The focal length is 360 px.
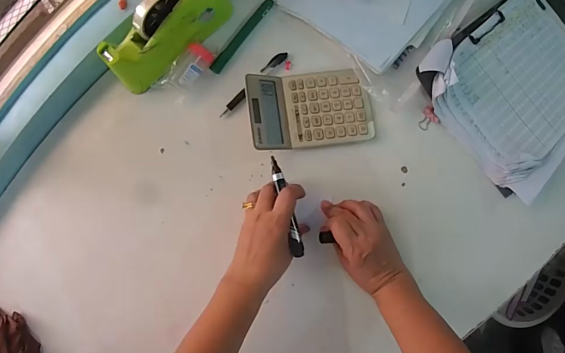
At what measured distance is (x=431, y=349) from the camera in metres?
0.340

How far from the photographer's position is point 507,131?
0.479 m

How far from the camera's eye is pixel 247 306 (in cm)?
39.7

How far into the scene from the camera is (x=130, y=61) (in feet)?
1.535

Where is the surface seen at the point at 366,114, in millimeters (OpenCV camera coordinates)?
(117, -90, 499)

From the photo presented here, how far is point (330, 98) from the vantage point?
501 mm

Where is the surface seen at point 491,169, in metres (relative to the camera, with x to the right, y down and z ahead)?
(0.309, -0.021, 0.473)

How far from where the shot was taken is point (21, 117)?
0.489 meters

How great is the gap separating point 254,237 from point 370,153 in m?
0.208

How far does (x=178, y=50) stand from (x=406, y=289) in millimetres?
460

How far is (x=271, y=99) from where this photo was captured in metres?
0.502

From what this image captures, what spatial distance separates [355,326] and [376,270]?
4.19 inches

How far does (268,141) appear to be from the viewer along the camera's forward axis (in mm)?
485

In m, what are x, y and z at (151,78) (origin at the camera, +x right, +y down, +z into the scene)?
(-0.195, -0.155, 0.513)

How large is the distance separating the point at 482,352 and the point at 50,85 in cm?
151.9

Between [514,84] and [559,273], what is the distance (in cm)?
70.2

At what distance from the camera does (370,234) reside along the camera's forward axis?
0.440 m
